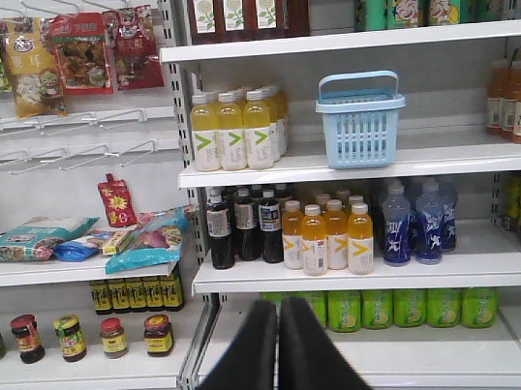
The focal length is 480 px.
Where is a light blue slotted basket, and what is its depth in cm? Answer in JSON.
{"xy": [359, 120], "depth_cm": 105.5}
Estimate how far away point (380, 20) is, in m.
1.08
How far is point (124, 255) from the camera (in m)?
1.27
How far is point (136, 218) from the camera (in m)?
1.59
